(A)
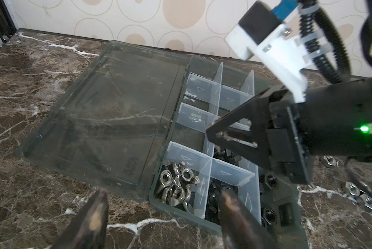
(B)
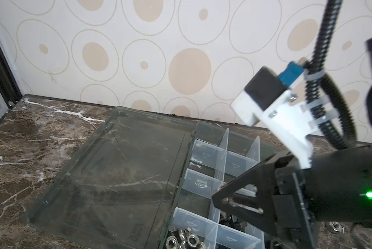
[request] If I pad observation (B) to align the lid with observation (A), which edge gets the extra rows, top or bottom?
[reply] bottom
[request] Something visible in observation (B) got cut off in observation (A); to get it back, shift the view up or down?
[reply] up
